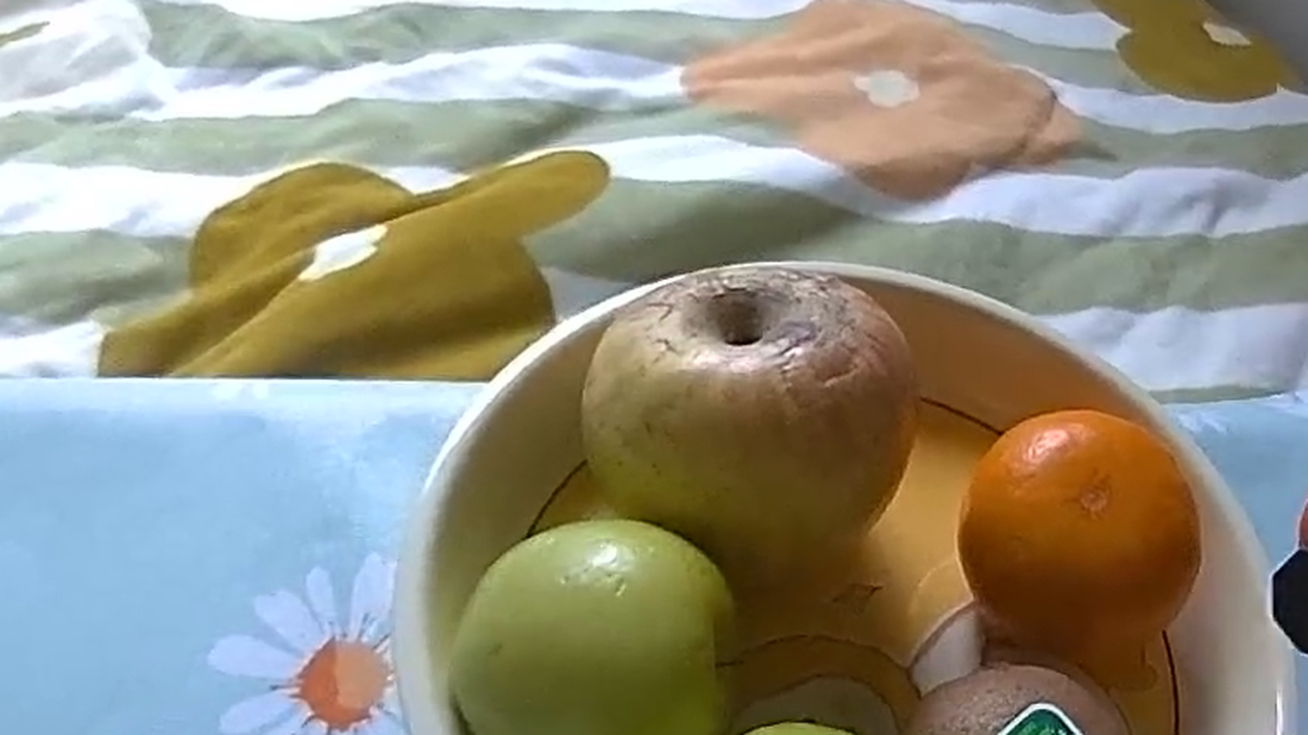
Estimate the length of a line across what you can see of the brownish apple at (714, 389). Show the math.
Physical size ≈ 6.9 cm
Edge pixels: (602, 333), (898, 482)
Size in the image = √((898 - 602)² + (482 - 333)²) = 331 px
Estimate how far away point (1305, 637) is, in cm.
14.5
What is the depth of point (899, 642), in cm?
23.6
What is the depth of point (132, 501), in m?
0.265
